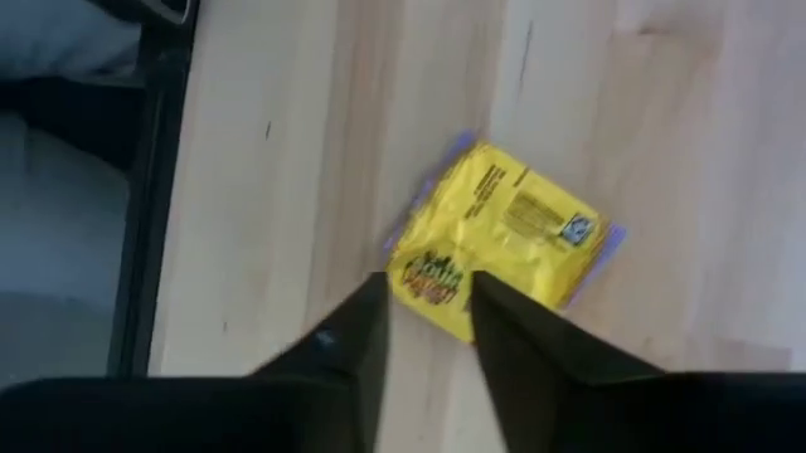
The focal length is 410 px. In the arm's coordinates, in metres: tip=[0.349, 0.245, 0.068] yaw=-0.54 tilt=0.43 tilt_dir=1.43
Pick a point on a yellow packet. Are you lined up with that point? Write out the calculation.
Yellow packet: pixel (504, 246)
Where the gripper would land: (451, 275)
Error right in the image ≈ 0.021 m
Error up in the image ≈ 0.011 m
Image right, in the arm's axes = (cos(yaw), sin(yaw)) = (cos(-0.54), sin(-0.54)) = (0.858, -0.514)
Image up, in the arm's axes = (-sin(yaw), cos(yaw)) = (0.514, 0.858)
Move = error right * image right + error up * image up = 0.021 * (0.858, -0.514) + 0.011 * (0.514, 0.858) = (0.024, -0.001) m
New position = tip + move = (0.349, 0.245) + (0.024, -0.001) = (0.373, 0.244) m
Distance to move = sqrt(0.024^2 + (-0.001)^2) = 0.024 m
Lined up (within 0.02 m)? 0.024 >= 0.02, so no
